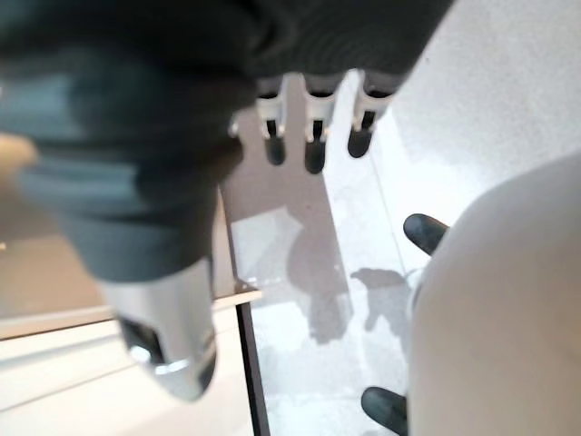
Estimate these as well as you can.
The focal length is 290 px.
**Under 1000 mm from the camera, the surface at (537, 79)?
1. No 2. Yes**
2.

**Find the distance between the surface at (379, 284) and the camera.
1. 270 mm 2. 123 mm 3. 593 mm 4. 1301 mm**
3.

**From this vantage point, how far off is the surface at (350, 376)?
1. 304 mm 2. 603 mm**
2.

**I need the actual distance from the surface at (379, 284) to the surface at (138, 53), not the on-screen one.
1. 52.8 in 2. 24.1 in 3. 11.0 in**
2.

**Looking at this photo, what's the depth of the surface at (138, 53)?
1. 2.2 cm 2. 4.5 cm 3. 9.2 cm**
2.

